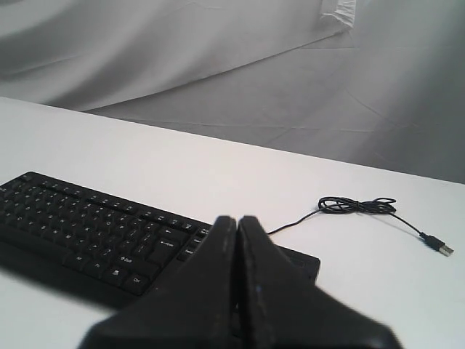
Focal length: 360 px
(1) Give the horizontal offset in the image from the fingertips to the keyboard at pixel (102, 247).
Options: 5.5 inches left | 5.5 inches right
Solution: 5.5 inches left
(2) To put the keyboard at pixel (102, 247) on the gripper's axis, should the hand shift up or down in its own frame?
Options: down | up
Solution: down
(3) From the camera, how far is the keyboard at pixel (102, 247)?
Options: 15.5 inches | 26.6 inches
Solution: 15.5 inches
